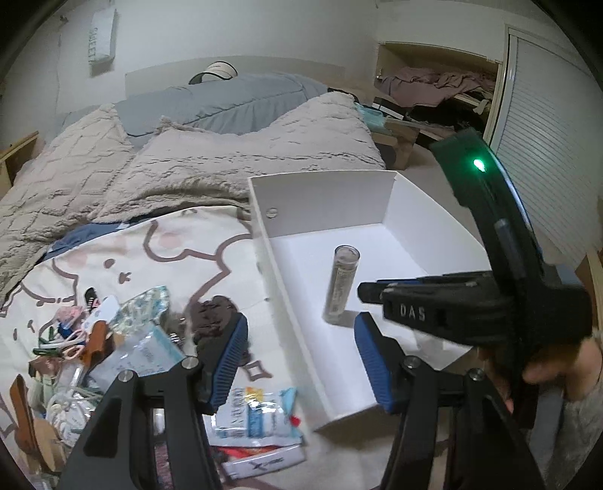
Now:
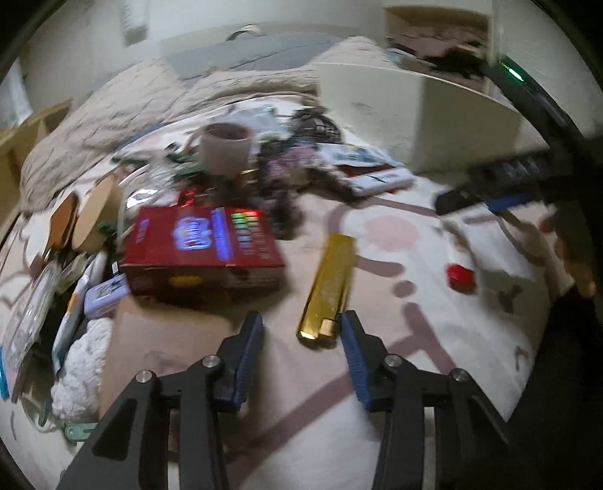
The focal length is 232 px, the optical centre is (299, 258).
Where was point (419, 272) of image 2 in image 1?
out of view
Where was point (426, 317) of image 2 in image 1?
out of view
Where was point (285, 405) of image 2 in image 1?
out of view
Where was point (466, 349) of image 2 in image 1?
out of view
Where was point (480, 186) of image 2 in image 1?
moved
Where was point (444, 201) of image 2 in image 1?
moved
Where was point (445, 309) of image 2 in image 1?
out of view
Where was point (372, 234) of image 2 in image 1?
out of view
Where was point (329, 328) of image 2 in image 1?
out of view
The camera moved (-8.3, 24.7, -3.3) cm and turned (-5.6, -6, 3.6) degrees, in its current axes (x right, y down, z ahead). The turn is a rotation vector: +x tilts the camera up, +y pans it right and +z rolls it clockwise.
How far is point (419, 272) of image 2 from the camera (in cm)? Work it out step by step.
Match in image 1: out of view, so can't triangulate
Depth by eye ≈ 13.9 cm
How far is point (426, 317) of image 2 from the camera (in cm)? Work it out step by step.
Match in image 1: out of view, so can't triangulate
Depth by eye ≈ 11.8 cm
